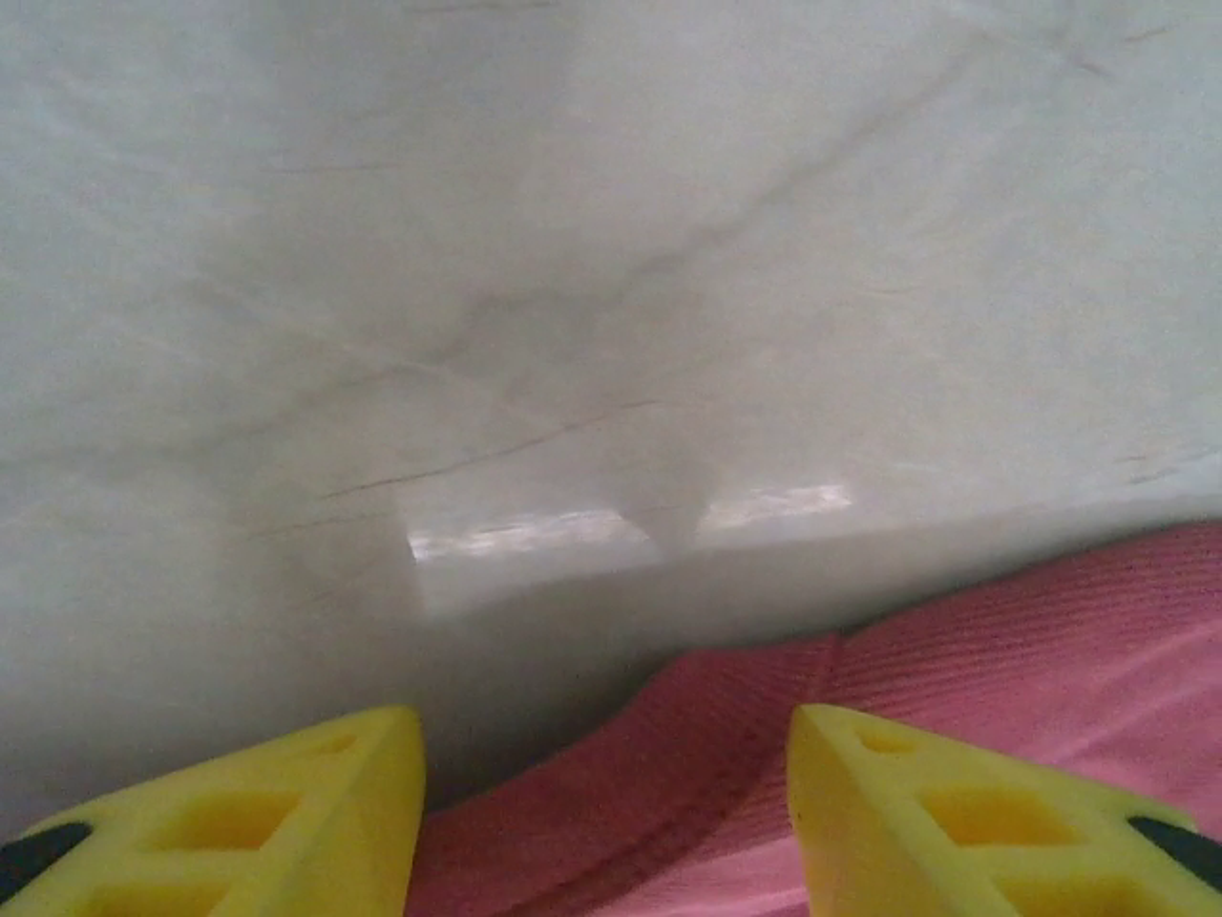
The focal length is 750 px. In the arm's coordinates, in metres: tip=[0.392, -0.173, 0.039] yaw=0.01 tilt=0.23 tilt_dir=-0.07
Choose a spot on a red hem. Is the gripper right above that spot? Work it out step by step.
Red hem: at (764, 746)
Where the gripper would land: (574, 642)
Offset right in the picture ~ 0.023 m
Offset up in the picture ~ -0.009 m
Picture right, in the arm's axes = (cos(yaw), sin(yaw)) = (cos(0.01), sin(0.01)) = (1.000, 0.010)
Picture up, in the arm's axes = (-sin(yaw), cos(yaw)) = (-0.010, 1.000)
Move = offset right * picture right + offset up * picture up = 0.023 * (1.000, 0.010) + (-0.009) * (-0.010, 1.000) = (0.023, -0.009) m
Goal = tip + move = (0.392, -0.173) + (0.023, -0.009) = (0.415, -0.182) m
Distance to move = sqrt(0.023**2 + (-0.009)**2) = 0.025 m
Lined up (within 0.02 m)? 0.025 >= 0.02, so no
